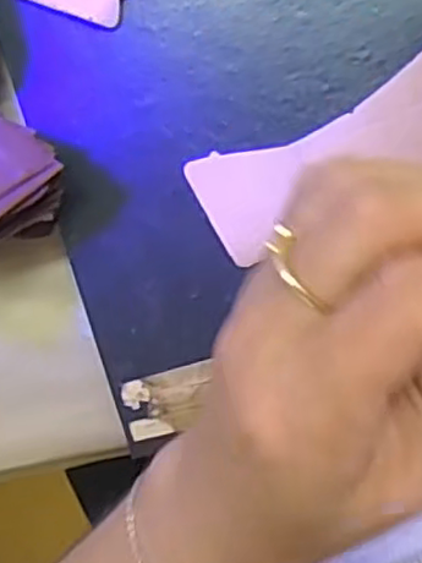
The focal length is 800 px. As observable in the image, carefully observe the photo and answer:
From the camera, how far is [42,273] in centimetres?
43.4

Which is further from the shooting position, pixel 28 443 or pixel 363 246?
pixel 28 443

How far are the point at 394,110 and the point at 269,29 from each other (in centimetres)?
6.9

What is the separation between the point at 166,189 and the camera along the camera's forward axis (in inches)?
15.03

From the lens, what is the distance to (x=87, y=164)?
1.247ft

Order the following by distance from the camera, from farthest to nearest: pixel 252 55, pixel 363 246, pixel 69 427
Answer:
pixel 69 427
pixel 252 55
pixel 363 246

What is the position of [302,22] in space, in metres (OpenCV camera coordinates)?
(0.042, -0.118, 0.372)

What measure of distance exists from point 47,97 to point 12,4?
0.045 m

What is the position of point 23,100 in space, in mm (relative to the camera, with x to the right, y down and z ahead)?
(-90, -86, 383)

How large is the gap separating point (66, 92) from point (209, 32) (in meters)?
0.073

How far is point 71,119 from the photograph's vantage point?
0.380 metres

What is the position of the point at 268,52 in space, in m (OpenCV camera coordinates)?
(0.027, -0.106, 0.375)

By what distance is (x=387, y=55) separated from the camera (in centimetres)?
36.7

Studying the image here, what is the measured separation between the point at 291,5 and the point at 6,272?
200 millimetres

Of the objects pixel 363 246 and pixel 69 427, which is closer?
pixel 363 246

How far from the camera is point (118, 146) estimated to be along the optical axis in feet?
1.249

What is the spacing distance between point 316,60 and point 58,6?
0.122 m

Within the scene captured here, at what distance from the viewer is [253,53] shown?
1.235 feet

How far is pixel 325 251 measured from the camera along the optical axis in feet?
0.536

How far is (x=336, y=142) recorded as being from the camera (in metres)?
0.370

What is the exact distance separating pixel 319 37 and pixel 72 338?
0.196m

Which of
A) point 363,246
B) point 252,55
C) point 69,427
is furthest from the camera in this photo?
point 69,427
